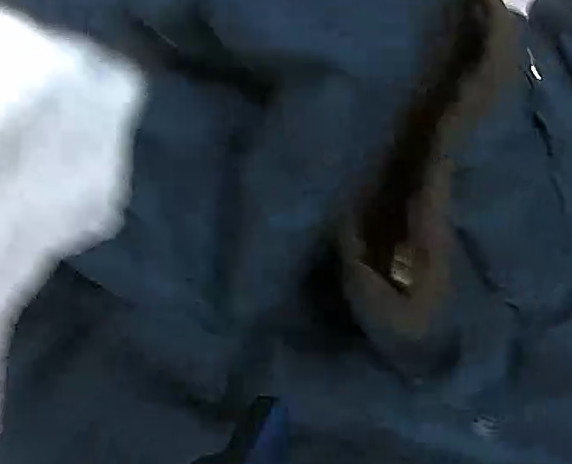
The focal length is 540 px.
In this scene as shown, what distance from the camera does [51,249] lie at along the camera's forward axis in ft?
0.529

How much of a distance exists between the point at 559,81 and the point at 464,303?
153 mm

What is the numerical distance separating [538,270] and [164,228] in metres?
0.148

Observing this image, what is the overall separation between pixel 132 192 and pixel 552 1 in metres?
0.256

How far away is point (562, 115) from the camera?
24.4cm

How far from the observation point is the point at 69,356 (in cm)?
14.5

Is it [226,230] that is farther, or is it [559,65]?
[559,65]

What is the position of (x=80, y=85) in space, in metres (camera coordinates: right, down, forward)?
(-0.084, -0.057, 0.195)

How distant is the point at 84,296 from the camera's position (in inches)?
6.10

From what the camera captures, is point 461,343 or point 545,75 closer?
point 461,343

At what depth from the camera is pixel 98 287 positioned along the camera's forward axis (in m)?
0.157

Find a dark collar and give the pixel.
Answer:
[426, 157]

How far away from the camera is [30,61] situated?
0.645 feet

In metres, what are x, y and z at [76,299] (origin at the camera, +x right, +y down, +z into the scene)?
(-0.065, 0.019, 0.154)

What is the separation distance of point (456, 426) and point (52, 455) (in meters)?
0.128

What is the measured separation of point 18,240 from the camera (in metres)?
0.161

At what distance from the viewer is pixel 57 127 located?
18.5 centimetres

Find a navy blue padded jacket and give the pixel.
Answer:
(436, 211)
